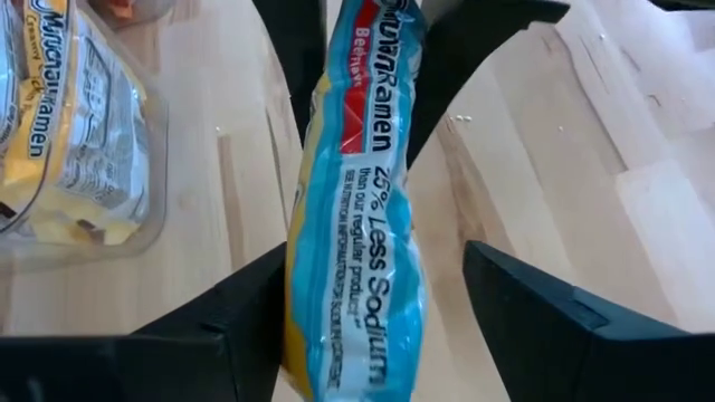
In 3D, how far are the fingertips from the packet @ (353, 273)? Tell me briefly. I estimate 3.8 cm.
